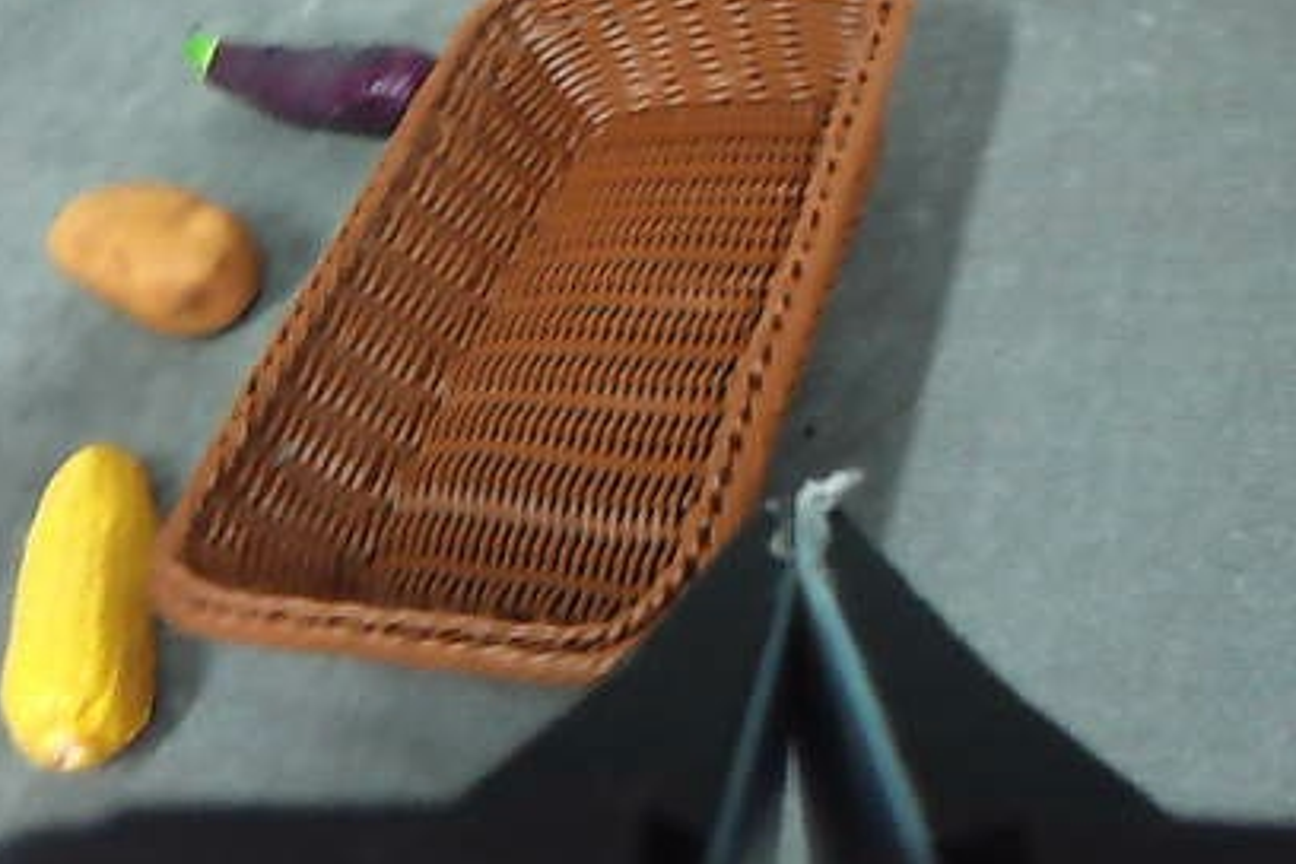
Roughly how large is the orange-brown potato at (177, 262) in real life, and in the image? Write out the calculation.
Actual size: about 8.3 cm
Opposite edges: (67, 207), (252, 300)
Apparent size = sqrt((252 - 67)^2 + (300 - 207)^2) = 207 px
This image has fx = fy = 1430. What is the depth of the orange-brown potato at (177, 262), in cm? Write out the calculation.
Depth = focal length * actual size / apparent size = 1430 * 8.3 / 207 = 57.3 cm
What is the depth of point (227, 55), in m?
0.675
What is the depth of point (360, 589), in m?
0.469
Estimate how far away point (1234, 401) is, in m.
0.417
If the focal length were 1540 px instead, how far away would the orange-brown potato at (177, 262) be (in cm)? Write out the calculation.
Depth = focal length * actual size / apparent size = 1540 * 8.3 / 207 = 61.7 cm
